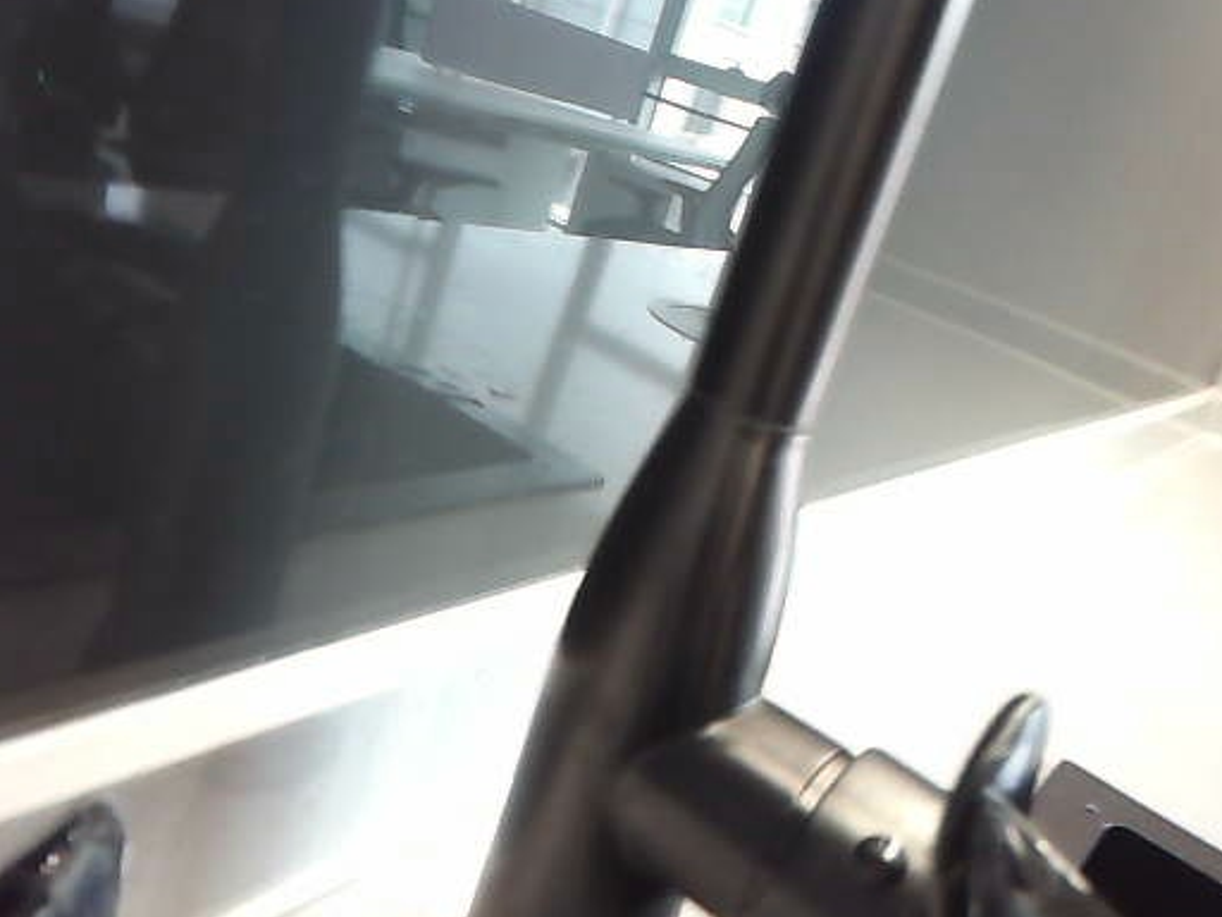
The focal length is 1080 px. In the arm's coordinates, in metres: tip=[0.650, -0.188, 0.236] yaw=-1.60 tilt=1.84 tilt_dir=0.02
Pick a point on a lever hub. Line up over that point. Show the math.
Lever hub: pixel (784, 832)
Going straight down, the gripper lands: below the picture
Offset right in the picture ≈ 0.043 m
Offset up in the picture ≈ 0.076 m
Picture right, in the arm's axes = (cos(yaw), sin(yaw)) = (cos(-1.60), sin(-1.60)) = (-0.029, -1.000)
Picture up, in the arm's axes = (-sin(yaw), cos(yaw)) = (1.000, -0.029)
Move = offset right * picture right + offset up * picture up = 0.043 * (-0.029, -1.000) + 0.076 * (1.000, -0.029) = (0.075, -0.045) m
New position = tip + move = (0.650, -0.188) + (0.075, -0.045) = (0.725, -0.233) m
Length of the move = sqrt(0.075^2 + (-0.045)^2) = 0.087 m
Already lined up (within 0.02 m)? 0.087 >= 0.02, so no
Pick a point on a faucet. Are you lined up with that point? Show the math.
Faucet: pixel (819, 187)
Going straight down, the gripper lands: below the picture
Offset right in the picture ≈ 0.025 m
Offset up in the picture ≈ 0.099 m
Picture right, in the arm's axes = (cos(yaw), sin(yaw)) = (cos(-1.60), sin(-1.60)) = (-0.029, -1.000)
Picture up, in the arm's axes = (-sin(yaw), cos(yaw)) = (1.000, -0.029)
Move = offset right * picture right + offset up * picture up = 0.025 * (-0.029, -1.000) + 0.099 * (1.000, -0.029) = (0.098, -0.028) m
New position = tip + move = (0.650, -0.188) + (0.098, -0.028) = (0.748, -0.216) m
Length of the move = sqrt(0.098^2 + (-0.028)^2) = 0.102 m
Lined up (within 0.02 m)? 0.102 >= 0.02, so no
